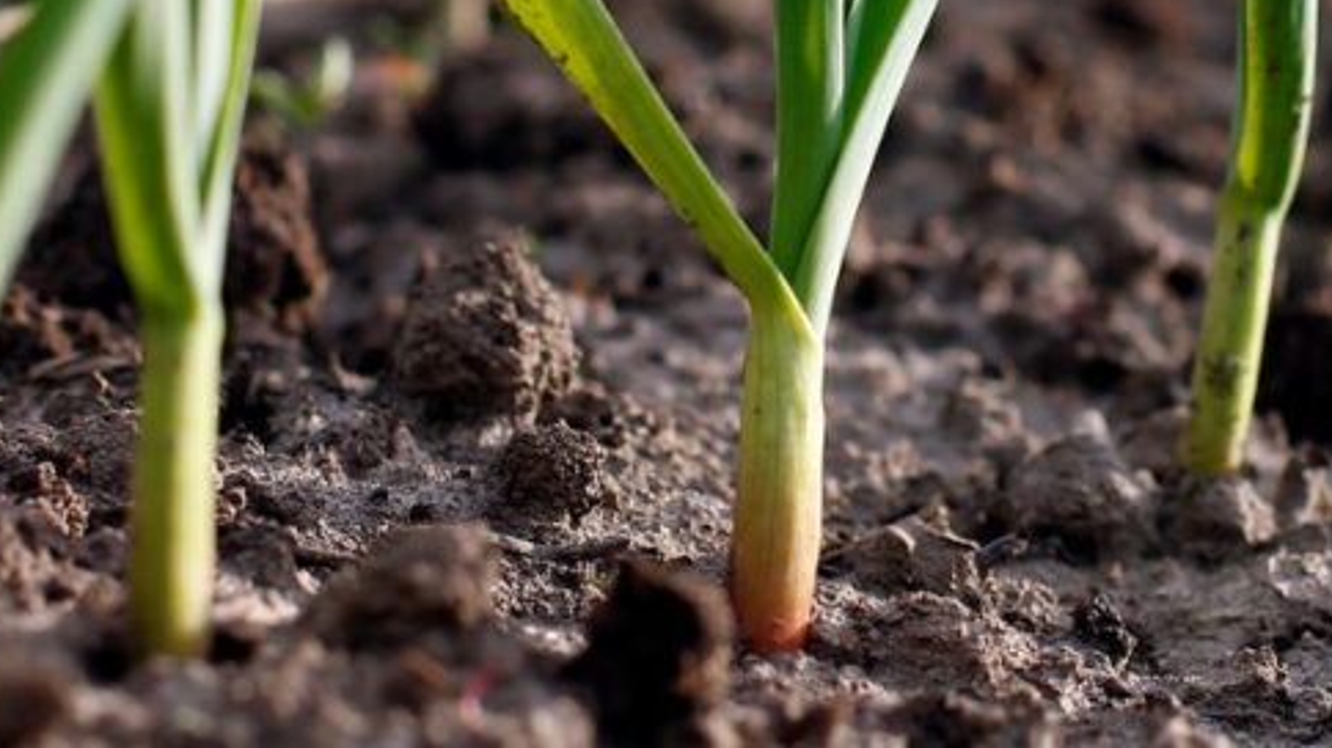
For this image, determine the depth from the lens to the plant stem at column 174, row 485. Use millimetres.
476 millimetres, roughly.
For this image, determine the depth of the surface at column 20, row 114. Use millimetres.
419 millimetres, roughly.
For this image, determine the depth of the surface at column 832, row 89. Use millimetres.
509 millimetres, roughly.
